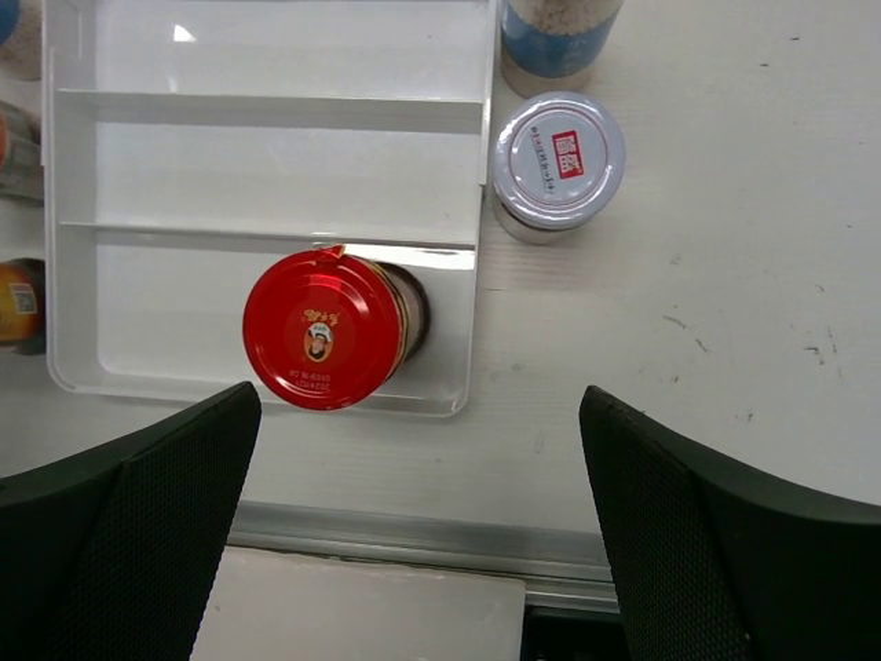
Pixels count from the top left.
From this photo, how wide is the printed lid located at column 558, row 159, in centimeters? 6
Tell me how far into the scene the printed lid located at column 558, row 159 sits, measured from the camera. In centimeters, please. 24
